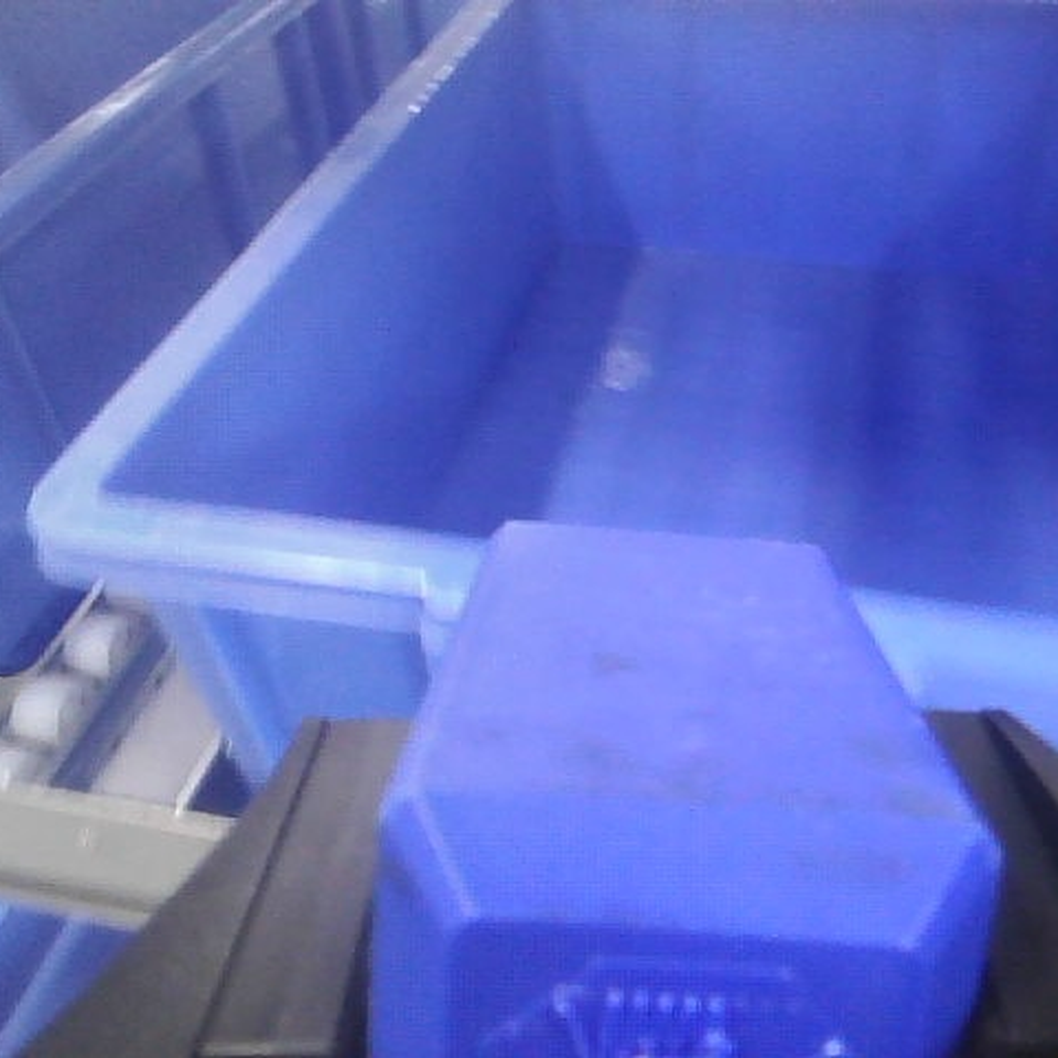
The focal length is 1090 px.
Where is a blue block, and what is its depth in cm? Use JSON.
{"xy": [682, 827], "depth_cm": 7.0}
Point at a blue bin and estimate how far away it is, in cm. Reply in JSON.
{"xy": [887, 285], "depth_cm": 67.3}
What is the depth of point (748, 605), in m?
0.11
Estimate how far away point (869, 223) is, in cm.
66.9
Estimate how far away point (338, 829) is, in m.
0.09
